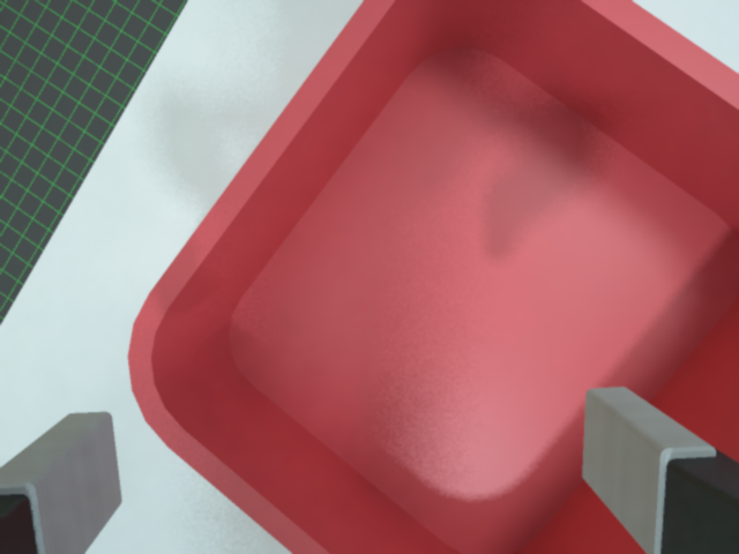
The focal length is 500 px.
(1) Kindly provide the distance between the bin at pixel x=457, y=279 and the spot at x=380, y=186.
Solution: 50 millimeters
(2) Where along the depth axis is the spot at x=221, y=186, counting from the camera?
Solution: 220 millimeters
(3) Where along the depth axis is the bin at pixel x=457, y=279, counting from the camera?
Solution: 206 millimeters
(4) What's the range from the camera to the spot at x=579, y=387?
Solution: 201 millimeters
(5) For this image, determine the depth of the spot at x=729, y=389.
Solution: 163 millimeters
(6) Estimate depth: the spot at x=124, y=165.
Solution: 225 millimeters
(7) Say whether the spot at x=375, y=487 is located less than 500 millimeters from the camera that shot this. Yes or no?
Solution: yes
